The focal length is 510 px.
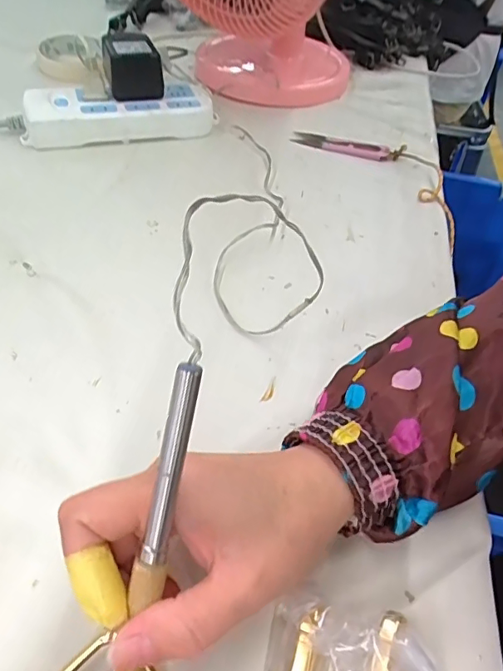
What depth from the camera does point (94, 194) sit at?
1.511 feet

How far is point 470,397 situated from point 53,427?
227mm

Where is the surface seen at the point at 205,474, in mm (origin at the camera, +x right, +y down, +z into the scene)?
(-17, 53, 195)

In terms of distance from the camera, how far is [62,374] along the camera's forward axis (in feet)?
1.039

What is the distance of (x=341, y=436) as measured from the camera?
0.233 metres

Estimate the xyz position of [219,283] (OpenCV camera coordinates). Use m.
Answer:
(-0.024, -0.039, 0.387)

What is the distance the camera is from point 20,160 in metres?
0.478

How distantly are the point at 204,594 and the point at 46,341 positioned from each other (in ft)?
0.702

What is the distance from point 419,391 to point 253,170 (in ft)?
1.121

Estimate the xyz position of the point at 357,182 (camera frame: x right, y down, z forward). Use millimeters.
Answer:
(102, -148, 497)

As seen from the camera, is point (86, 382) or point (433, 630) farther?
point (86, 382)

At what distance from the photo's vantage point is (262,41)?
0.623m

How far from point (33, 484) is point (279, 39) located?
57.4 cm

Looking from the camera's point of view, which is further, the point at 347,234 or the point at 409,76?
the point at 409,76

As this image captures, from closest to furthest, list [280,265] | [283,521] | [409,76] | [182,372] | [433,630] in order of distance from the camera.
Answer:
1. [182,372]
2. [283,521]
3. [433,630]
4. [280,265]
5. [409,76]

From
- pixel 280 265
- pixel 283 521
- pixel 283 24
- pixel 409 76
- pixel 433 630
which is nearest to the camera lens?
pixel 283 521

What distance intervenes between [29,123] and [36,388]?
31.0 centimetres

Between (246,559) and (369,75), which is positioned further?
(369,75)

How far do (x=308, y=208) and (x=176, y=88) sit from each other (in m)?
0.221

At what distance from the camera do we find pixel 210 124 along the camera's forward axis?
559mm

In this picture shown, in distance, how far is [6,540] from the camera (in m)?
0.248

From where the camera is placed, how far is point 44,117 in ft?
1.621

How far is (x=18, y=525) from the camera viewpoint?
9.96 inches
